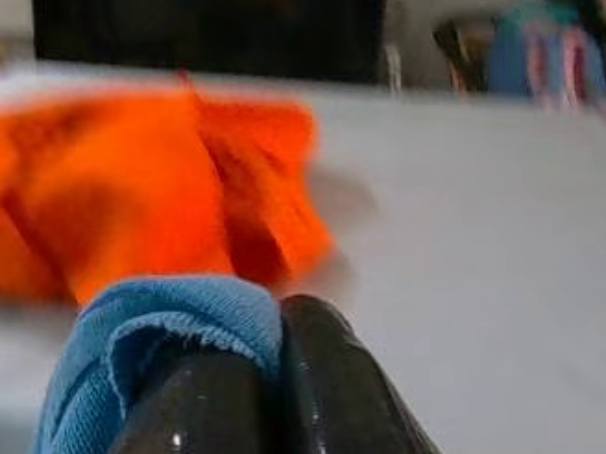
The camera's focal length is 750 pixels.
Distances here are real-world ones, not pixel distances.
The straight-line distance between the spot at (82, 360) and the spot at (124, 242) is 10.8 in.
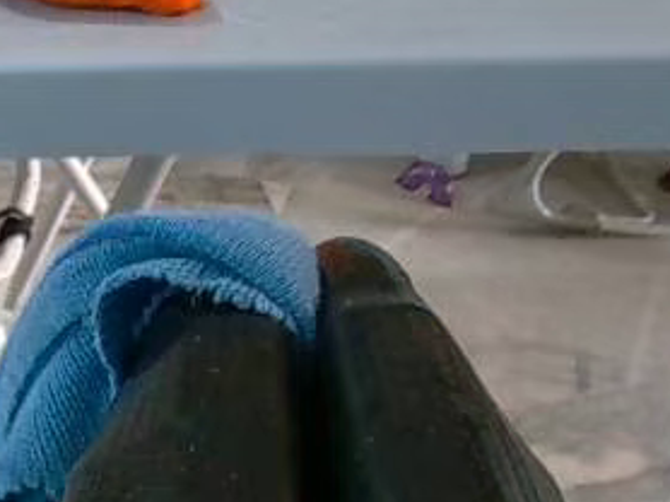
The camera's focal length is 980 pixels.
The straight-line distance between the spot at (208, 54) and the spot at (172, 61) is 0.6 in.
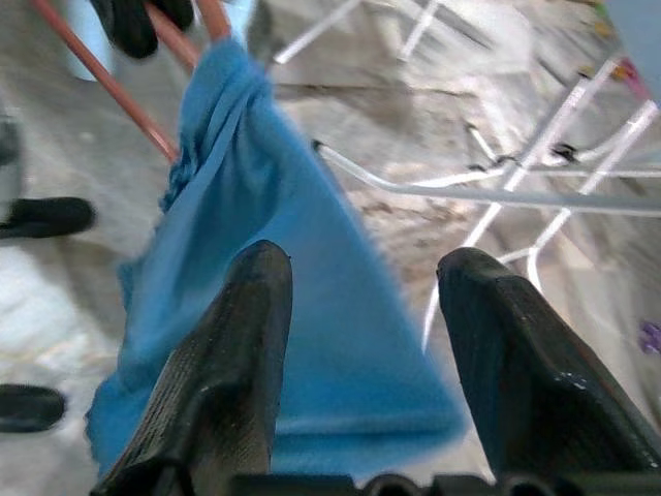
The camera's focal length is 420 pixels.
The straight-line distance between the spot at (63, 74) and the spot at (445, 192) is 32.1 in.
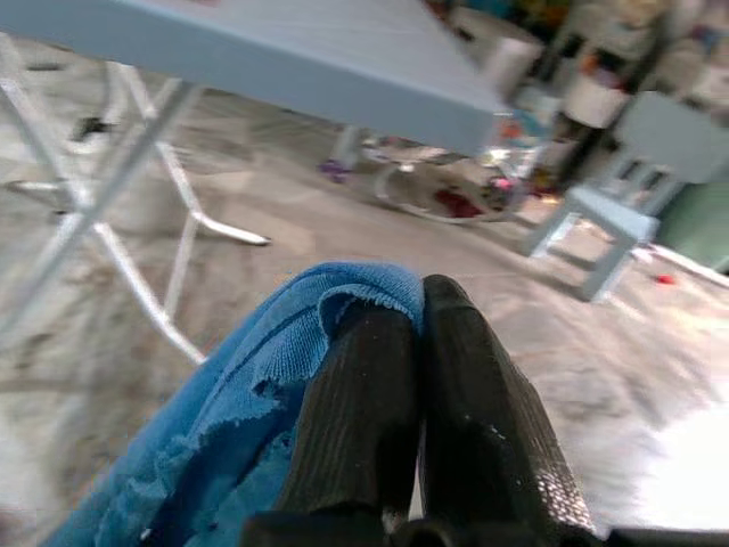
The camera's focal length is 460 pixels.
The straight-line distance between the spot at (106, 245) and the spot at (648, 512) is 50.1 in.
